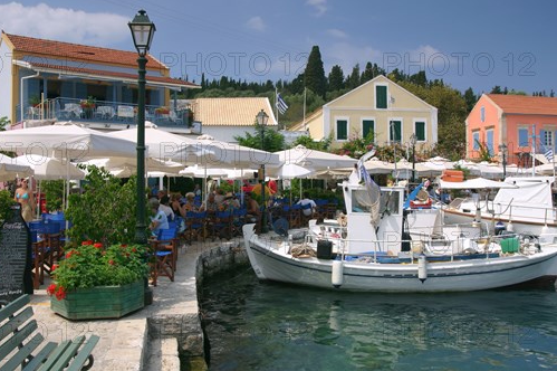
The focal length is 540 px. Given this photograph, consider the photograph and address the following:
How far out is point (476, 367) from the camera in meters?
7.57

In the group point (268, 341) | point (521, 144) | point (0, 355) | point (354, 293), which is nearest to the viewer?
point (0, 355)

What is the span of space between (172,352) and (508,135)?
40.7 meters

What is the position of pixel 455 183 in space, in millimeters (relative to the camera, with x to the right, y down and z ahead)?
(7167, -68, 21896)

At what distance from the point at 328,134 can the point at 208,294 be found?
91.4 feet

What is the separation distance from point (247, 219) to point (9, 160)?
776cm

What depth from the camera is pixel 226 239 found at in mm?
14794

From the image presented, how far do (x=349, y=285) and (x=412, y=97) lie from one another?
31097 millimetres

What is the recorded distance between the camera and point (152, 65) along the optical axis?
31711mm

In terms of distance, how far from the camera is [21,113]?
25.3 metres

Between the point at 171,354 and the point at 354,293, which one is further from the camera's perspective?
the point at 354,293

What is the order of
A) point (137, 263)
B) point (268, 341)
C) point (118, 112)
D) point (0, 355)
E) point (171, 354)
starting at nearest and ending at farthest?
point (0, 355) → point (171, 354) → point (137, 263) → point (268, 341) → point (118, 112)

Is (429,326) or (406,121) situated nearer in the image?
(429,326)

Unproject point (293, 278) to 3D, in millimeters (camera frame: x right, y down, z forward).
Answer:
(333, 2142, 12397)

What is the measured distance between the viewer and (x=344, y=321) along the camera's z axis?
1004 cm

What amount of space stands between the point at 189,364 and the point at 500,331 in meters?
5.76

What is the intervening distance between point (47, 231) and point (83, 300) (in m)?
2.77

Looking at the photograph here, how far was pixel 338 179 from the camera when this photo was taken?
31832 millimetres

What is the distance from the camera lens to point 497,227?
18.2 metres

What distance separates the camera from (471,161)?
39720 millimetres

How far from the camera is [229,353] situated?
804 cm

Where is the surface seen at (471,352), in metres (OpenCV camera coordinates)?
(2.92, 2.53, 8.22)
